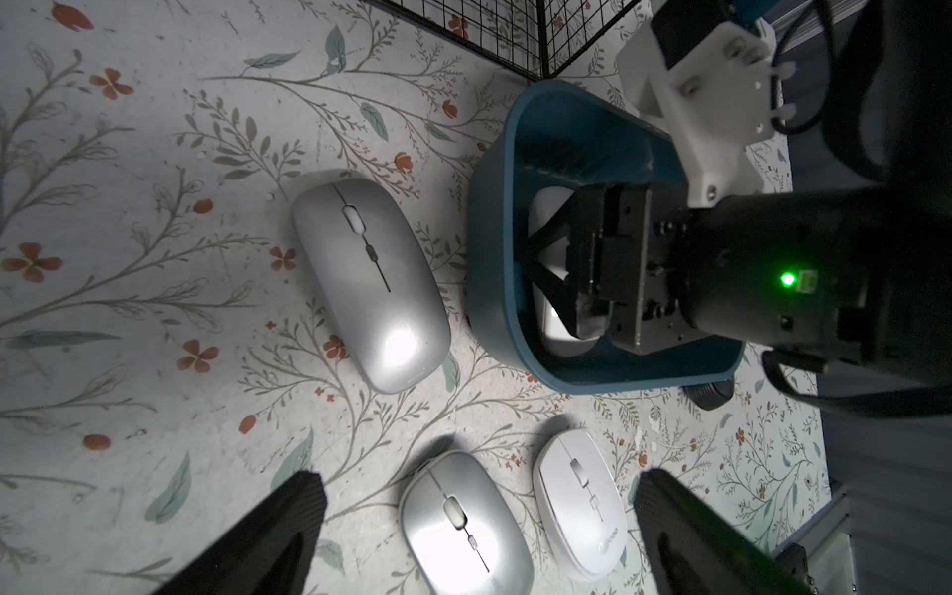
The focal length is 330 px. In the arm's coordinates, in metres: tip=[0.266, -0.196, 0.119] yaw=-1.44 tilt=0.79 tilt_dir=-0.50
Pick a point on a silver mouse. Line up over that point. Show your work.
Silver mouse: at (371, 283)
Where the gripper would land: (377, 420)
Gap right in the image ≈ -0.013 m
Gap up in the image ≈ 0.067 m
Image right, in the arm's axes = (cos(yaw), sin(yaw)) = (cos(-1.44), sin(-1.44)) = (0.130, -0.991)
Image up, in the arm's axes = (-sin(yaw), cos(yaw)) = (0.991, 0.130)
Move = gap right × image right + gap up × image up = -0.013 × (0.130, -0.991) + 0.067 × (0.991, 0.130) = (0.065, 0.022) m
New position = tip + move = (0.266, -0.196) + (0.065, 0.022) = (0.331, -0.174) m
Distance to move = √(0.065² + 0.022²) = 0.069 m
Already lined up (within 0.02 m)? 0.069 ≥ 0.02, so no
